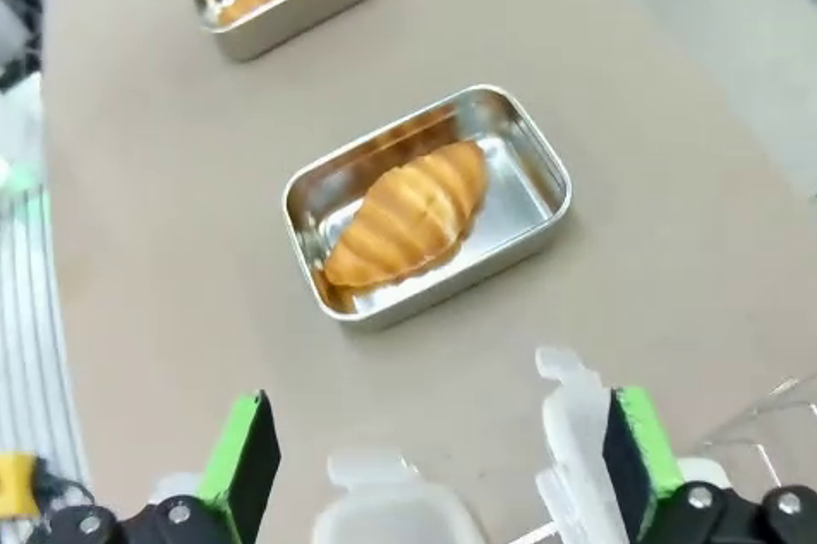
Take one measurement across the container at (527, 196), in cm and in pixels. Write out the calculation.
Actual size ≈ 12.8 cm
Edge pixels: (386, 127), (466, 286)
Apparent size = sqrt((466 - 386)^2 + (286 - 127)^2) = 178 px
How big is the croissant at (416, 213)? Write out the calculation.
Actual size ≈ 13.6 cm
Edge pixels: (323, 266), (486, 174)
Apparent size = sqrt((486 - 323)^2 + (266 - 174)^2) = 187 px
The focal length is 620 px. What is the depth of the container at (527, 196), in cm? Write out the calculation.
Distance = focal length * actual size / apparent size = 620 * 12.8 / 178 = 44.6 cm
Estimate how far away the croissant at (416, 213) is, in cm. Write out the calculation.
Distance = focal length * actual size / apparent size = 620 * 13.6 / 187 = 45.1 cm
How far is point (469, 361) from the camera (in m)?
0.41
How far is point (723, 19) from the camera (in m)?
1.54
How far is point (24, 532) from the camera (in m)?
0.55
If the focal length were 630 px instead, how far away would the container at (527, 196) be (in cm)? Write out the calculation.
Distance = focal length * actual size / apparent size = 630 * 12.8 / 178 = 45.3 cm
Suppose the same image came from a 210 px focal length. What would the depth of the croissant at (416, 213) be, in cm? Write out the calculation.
Distance = focal length * actual size / apparent size = 210 * 13.6 / 187 = 15.3 cm
